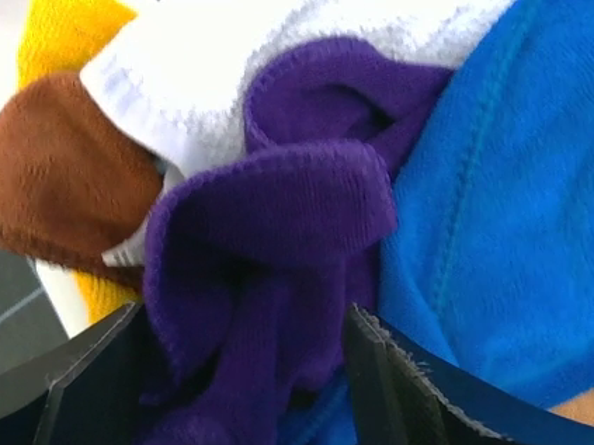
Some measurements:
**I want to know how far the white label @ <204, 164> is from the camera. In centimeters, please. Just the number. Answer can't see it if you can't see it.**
can't see it

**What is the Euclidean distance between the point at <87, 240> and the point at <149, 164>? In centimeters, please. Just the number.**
2.9

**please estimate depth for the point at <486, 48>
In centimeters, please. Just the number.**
16.9

